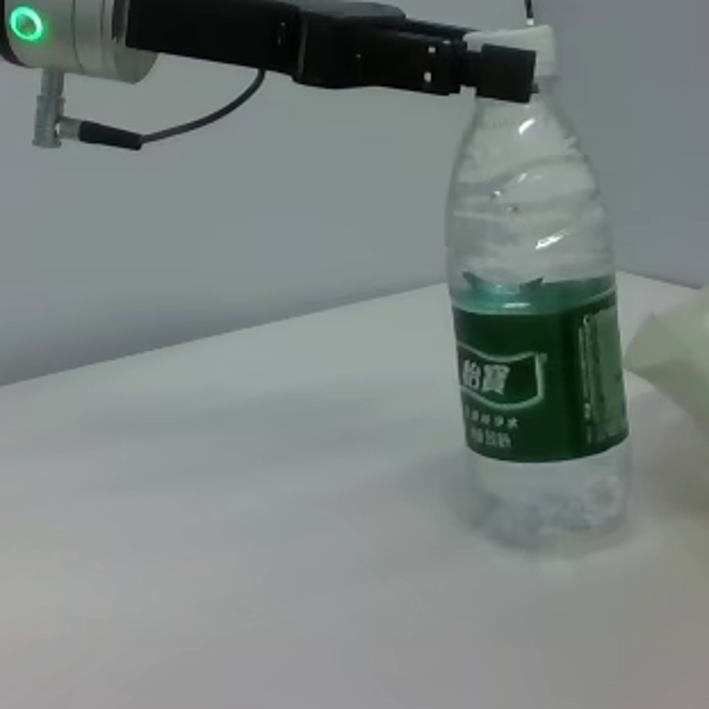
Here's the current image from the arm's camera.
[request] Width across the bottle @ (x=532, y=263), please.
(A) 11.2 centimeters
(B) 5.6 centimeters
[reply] (B) 5.6 centimeters
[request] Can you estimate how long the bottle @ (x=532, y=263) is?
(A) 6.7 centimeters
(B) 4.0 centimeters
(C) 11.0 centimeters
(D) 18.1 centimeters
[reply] (D) 18.1 centimeters
